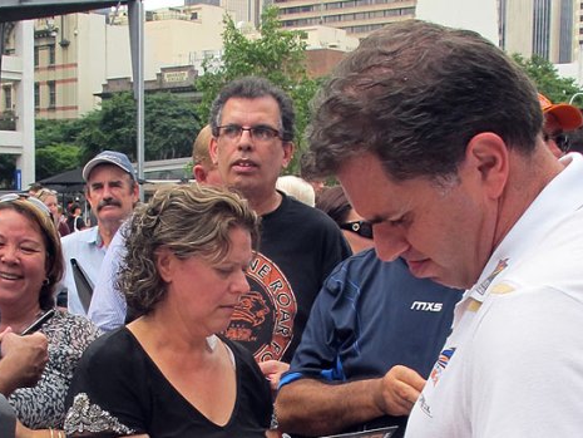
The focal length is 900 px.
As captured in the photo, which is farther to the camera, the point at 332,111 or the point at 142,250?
the point at 142,250

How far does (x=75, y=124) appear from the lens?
68.2m

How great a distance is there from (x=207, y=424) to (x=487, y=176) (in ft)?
5.08

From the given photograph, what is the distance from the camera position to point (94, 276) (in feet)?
18.1

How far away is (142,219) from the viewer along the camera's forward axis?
9.91ft

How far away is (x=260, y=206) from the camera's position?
397 centimetres

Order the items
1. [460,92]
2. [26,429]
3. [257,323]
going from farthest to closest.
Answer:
[257,323] > [26,429] > [460,92]

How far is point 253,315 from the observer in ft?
12.0

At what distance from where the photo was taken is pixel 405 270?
2.90 m

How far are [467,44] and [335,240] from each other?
2385mm

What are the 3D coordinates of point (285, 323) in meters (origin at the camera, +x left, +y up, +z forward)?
(0.03, -0.42, 3.65)

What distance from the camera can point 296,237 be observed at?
12.6ft

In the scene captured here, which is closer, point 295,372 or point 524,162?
point 524,162

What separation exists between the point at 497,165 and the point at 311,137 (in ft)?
1.23

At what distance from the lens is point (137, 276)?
295 centimetres

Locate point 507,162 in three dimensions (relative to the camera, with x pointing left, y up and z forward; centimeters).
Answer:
(-36, 9, 150)

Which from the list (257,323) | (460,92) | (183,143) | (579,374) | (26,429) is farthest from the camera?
(183,143)

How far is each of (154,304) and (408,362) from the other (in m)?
0.84

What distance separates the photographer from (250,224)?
308cm

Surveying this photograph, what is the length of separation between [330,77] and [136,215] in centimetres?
153

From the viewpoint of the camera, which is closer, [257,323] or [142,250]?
[142,250]

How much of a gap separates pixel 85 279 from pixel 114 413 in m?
2.46

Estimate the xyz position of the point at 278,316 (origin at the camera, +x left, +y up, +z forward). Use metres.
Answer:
(0.05, -0.40, 3.65)
